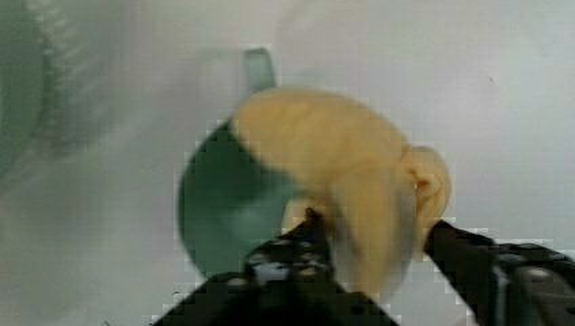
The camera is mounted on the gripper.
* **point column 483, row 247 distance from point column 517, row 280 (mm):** 22
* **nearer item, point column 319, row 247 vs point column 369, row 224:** point column 319, row 247
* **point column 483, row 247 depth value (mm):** 133
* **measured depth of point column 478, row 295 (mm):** 130
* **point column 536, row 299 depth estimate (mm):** 97
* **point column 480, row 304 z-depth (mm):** 128
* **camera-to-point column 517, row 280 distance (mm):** 112
